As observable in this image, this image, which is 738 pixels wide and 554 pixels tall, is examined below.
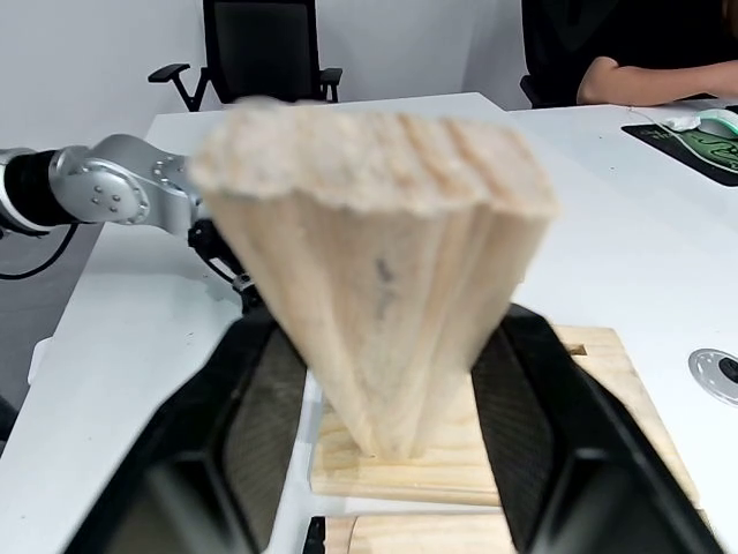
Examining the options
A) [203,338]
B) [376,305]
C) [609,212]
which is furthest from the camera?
[609,212]

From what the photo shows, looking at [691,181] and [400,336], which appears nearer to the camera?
[400,336]

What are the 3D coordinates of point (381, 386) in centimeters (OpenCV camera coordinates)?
(0.2, 2.3, 8.7)

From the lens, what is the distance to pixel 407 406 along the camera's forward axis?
102 millimetres

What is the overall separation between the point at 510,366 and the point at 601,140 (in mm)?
669

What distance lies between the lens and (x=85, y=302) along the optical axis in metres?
0.335

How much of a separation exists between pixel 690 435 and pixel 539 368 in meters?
0.275

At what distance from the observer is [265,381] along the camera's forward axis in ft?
0.211

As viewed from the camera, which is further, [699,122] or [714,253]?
[699,122]

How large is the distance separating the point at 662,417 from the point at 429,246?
0.293m

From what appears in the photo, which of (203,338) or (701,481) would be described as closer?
(701,481)

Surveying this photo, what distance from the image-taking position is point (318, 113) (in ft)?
0.207

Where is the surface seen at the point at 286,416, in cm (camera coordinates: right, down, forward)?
(-1.8, 2.6, 7.4)

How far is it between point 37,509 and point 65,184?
8.73 inches

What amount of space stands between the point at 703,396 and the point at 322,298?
1.088ft

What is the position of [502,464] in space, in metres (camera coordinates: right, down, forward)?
(0.026, 0.034, 0.070)

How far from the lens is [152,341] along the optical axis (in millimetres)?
303

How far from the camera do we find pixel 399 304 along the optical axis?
6.2 centimetres

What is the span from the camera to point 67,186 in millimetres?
258

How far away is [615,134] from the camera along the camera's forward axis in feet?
1.929

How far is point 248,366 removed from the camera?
0.061 meters

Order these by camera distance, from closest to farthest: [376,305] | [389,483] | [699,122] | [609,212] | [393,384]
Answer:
[376,305]
[393,384]
[389,483]
[609,212]
[699,122]

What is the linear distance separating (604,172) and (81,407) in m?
0.648
